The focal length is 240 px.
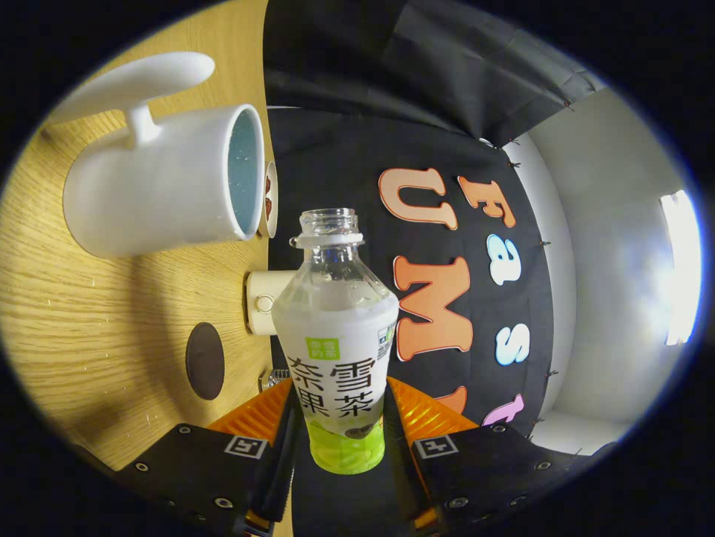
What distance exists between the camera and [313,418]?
0.104 metres

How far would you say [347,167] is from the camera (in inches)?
25.72

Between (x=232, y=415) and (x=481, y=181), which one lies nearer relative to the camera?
(x=232, y=415)

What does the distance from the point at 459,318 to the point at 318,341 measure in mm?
669

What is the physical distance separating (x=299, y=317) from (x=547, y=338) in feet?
3.680

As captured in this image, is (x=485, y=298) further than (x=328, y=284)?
Yes

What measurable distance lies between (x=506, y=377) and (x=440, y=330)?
0.393 m

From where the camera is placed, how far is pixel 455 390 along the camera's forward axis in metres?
0.618

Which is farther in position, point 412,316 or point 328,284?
point 412,316

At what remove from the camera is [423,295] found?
64.0 cm

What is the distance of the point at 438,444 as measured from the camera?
0.059 meters

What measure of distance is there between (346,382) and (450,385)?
0.690 meters

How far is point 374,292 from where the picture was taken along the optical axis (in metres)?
0.094

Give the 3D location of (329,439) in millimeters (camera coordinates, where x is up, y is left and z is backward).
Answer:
(-109, 14, -103)

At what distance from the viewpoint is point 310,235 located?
9.3 cm

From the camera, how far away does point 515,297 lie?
0.733 m

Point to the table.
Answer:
(84, 328)

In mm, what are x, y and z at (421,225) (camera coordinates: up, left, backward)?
(142, -184, -677)
